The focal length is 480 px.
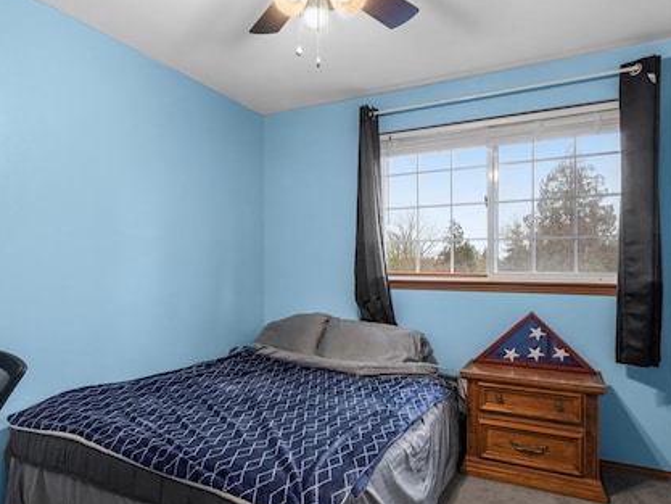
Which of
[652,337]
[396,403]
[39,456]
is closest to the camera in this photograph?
[39,456]

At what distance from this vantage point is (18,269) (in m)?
2.08

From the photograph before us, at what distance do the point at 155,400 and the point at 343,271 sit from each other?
6.00 feet

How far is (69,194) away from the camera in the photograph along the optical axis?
2336 millimetres

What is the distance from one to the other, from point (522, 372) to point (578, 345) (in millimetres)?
457

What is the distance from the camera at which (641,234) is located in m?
2.83

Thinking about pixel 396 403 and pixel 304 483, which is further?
pixel 396 403

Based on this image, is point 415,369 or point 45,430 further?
point 415,369

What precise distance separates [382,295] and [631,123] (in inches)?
68.1

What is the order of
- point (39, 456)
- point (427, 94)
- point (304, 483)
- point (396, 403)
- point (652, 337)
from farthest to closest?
point (427, 94) → point (652, 337) → point (396, 403) → point (39, 456) → point (304, 483)

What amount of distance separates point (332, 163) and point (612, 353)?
222cm

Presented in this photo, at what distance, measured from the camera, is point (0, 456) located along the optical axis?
2.01 meters

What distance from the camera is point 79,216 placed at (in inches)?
93.8

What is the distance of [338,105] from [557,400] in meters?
2.49

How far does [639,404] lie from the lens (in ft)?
9.64

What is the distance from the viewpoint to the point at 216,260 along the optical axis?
11.2 ft

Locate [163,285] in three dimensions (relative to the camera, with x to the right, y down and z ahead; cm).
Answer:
(-110, 22, 292)

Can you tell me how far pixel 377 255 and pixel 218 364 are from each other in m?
1.34

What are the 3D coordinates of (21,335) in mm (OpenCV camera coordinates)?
(-1476, 393, 2068)

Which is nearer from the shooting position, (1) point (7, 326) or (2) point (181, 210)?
(1) point (7, 326)

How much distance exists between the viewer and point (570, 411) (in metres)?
2.60

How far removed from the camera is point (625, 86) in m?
2.92

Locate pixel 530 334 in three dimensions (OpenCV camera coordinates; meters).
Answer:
(1.15, 0.50, 3.01)
